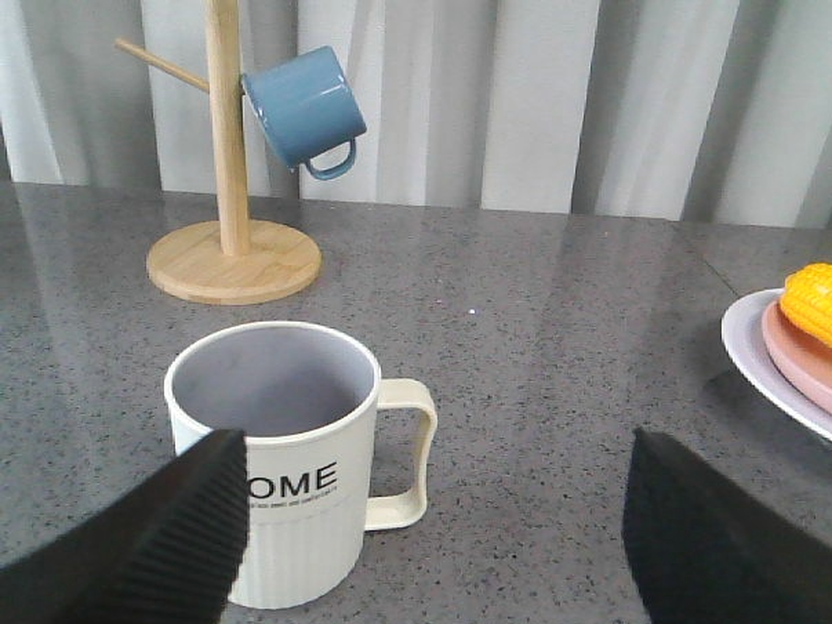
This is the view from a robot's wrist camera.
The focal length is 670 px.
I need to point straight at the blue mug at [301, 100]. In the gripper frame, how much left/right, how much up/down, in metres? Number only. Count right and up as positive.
[-0.094, 0.047]

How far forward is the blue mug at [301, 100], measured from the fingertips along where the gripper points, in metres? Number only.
0.390

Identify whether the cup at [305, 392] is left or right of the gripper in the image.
left

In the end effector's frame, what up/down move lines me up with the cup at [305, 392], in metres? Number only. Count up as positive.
-0.074

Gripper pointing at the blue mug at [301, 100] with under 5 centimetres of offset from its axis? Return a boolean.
false

